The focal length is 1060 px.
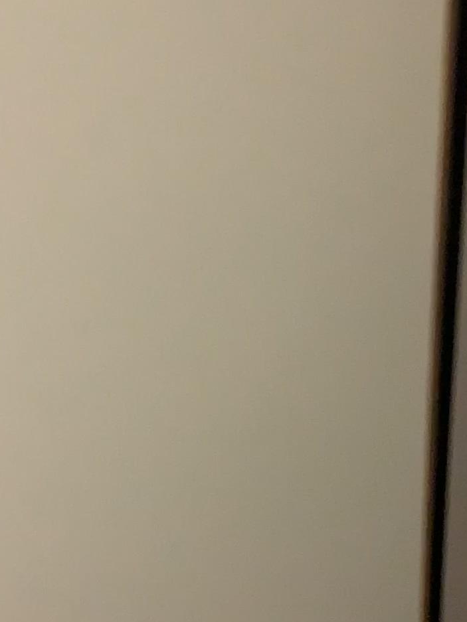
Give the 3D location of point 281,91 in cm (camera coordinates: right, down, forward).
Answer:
(3, -16, 76)

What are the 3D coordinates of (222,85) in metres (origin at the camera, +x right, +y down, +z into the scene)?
(-0.01, -0.15, 0.71)

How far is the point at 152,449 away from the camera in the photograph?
78 cm

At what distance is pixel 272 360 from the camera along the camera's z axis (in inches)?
33.6

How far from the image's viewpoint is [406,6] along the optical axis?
87 centimetres

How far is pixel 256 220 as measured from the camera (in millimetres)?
801

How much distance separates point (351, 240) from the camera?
892 millimetres

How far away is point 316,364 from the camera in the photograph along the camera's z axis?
899mm

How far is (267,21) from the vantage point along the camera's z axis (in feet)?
2.41

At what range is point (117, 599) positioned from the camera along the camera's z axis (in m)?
0.80

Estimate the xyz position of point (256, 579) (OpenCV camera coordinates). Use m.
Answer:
(0.02, 0.24, 0.93)

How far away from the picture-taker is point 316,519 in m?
0.97
